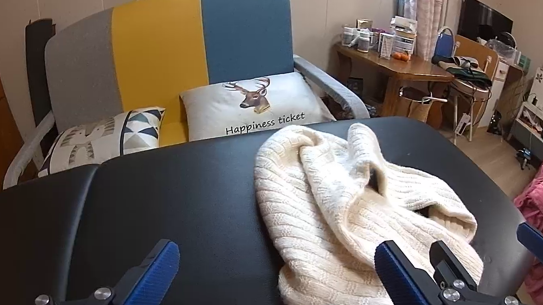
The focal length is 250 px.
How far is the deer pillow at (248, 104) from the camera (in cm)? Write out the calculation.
Actual size ≈ 47.5 cm
Edges: (186, 114), (316, 95)
Size in the image = √((316 − 186)² + (114 − 95)²) = 131 px
Depth = focal length × actual size ÷ size in the image = 250 × 47.5 ÷ 131 = 90.6 cm
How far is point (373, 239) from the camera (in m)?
0.262
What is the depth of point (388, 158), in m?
0.477
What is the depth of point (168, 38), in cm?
78.5
